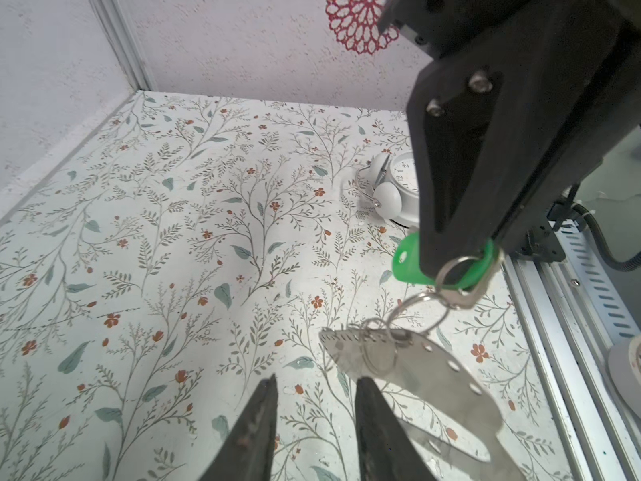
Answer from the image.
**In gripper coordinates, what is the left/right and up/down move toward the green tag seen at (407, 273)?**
1.6in right, then 0.9in up.

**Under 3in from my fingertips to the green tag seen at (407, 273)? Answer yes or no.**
Yes.

